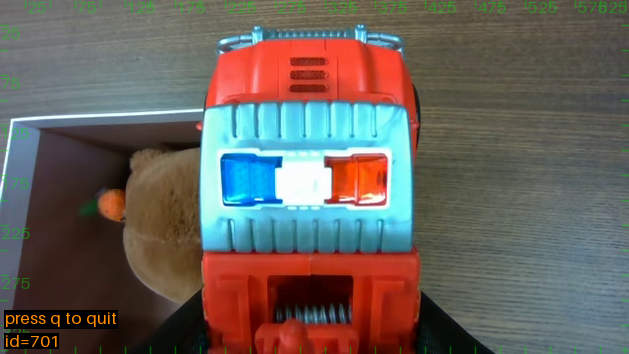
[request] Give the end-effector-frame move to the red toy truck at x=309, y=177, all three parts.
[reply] left: 0.000 metres, up: 0.043 metres, back: 0.012 metres
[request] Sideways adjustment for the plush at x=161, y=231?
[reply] left: 0.078 metres
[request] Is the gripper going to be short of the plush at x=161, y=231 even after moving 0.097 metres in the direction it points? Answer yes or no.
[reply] no
